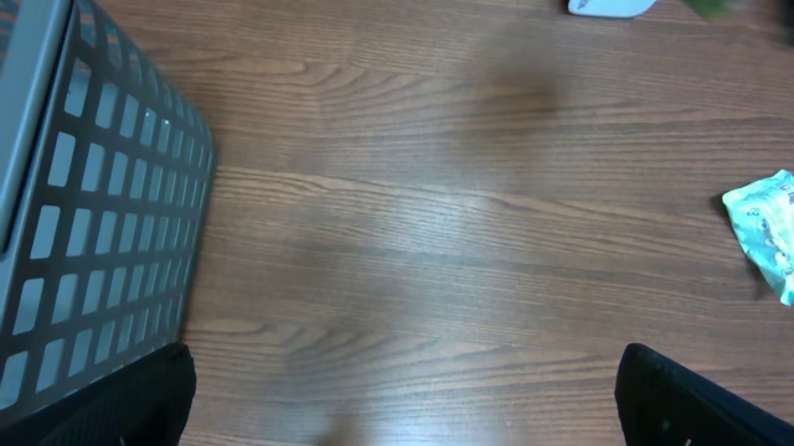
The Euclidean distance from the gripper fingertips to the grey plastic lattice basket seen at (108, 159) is 22.7 centimeters.
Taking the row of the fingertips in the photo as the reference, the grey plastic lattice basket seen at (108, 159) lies above it.
